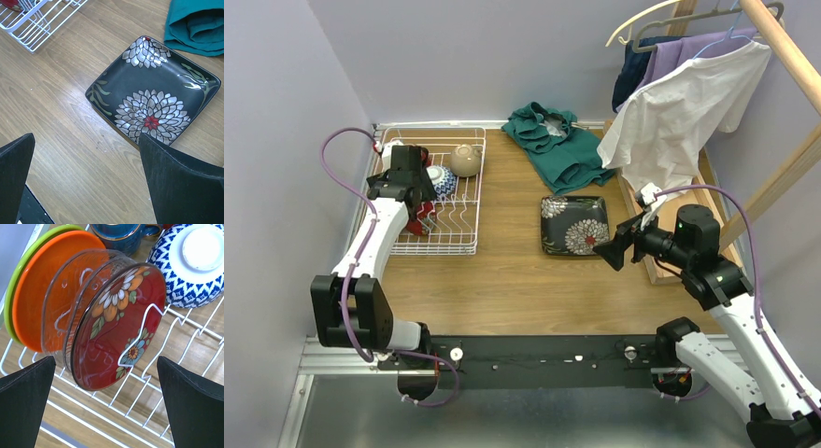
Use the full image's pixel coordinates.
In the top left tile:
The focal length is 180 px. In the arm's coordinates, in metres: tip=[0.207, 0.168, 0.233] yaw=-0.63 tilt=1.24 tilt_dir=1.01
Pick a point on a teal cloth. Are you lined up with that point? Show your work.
Teal cloth: pixel (204, 23)
Going straight down, the gripper lands at: (113, 163)
Offset right in the picture ≈ 0.203 m
Offset up in the picture ≈ 0.262 m
Picture right, in the arm's axes = (cos(yaw), sin(yaw)) = (cos(-0.63), sin(-0.63)) = (0.808, -0.589)
Picture up, in the arm's axes = (-sin(yaw), cos(yaw)) = (0.589, 0.808)
Move = offset right · picture right + offset up · picture up = 0.203 · (0.808, -0.589) + 0.262 · (0.589, 0.808) = (0.318, 0.092) m
Target = tip + move = (0.207, 0.168) + (0.318, 0.092) = (0.525, 0.260) m
Distance to move = √(0.318² + 0.092²) = 0.331 m
Lined up (within 0.02 m)? 0.331 ≥ 0.02, so no
